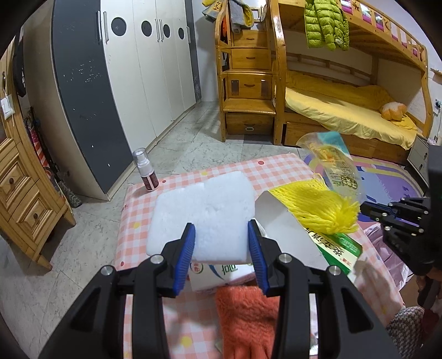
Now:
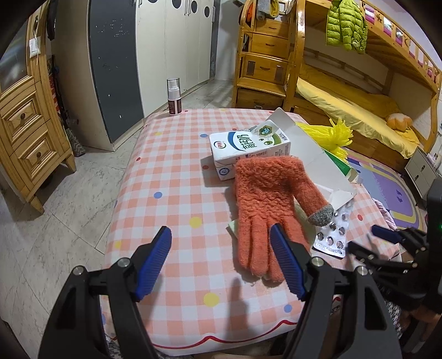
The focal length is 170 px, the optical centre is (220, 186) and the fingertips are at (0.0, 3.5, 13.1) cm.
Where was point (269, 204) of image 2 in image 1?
[252, 332]
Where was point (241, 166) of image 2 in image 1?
[220, 301]
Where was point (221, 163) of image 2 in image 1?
[202, 289]
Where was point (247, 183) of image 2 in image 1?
[228, 315]
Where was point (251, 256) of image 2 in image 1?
out of view
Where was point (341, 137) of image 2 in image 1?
[345, 224]
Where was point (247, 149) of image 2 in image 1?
[226, 274]
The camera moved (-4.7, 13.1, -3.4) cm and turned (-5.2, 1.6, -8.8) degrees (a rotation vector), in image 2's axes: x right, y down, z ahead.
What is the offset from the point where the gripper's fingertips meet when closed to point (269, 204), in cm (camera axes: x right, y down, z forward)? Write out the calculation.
Match in image 1: (252, 332)
Lens distortion: too large to triangulate
Estimated depth ≈ 18.1 cm
Right of the camera ≈ 5.4 cm
Down from the camera ≈ 1.9 cm
Offset = (right, down, depth) - fingertips = (5.4, 1.9, 18.1) - (0.0, 3.5, 13.1) = (5.4, -1.6, 5.0) cm
Would closing now pinch that exact spot? no
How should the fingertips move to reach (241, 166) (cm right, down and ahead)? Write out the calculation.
Match in image 1: (220, 301)
Lens distortion: too large to triangulate
Estimated depth ≈ 19.8 cm
Right of the camera = (x - centre x) · depth / focal length = (241 - 220) · 19.8 / 170 = 2.4 cm
Down from the camera = (y - centre y) · depth / focal length = (166 - 186) · 19.8 / 170 = -2.3 cm
Offset = (right, down, depth) - fingertips = (2.4, -2.3, 19.8) - (0.0, 3.5, 13.1) = (2.4, -5.8, 6.7) cm
Would closing now pinch that exact spot? no
